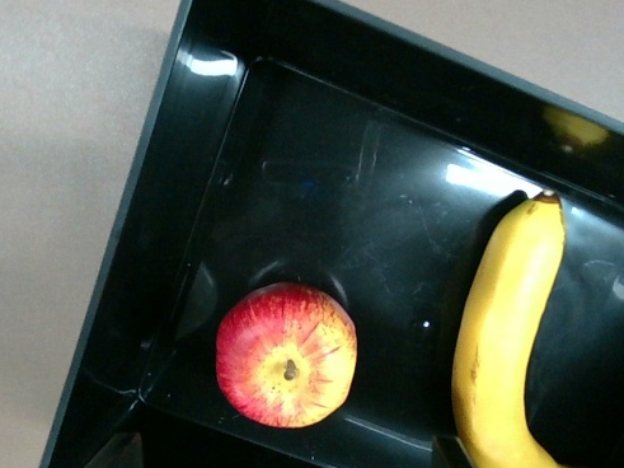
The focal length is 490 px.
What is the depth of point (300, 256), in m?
0.291
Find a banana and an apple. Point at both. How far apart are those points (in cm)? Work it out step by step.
Banana: pixel (515, 276), depth ≈ 25.5 cm
Apple: pixel (286, 340), depth ≈ 23.3 cm
Difference in the image plane ≈ 12.1 cm
Depth difference = 25.5 - 23.3 = 2.2 cm
Total distance = √(difference in the image plane² + depth difference²) = √(12.1² + 2.2²) = 12.3 cm
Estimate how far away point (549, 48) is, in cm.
26.7
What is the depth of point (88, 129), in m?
0.277
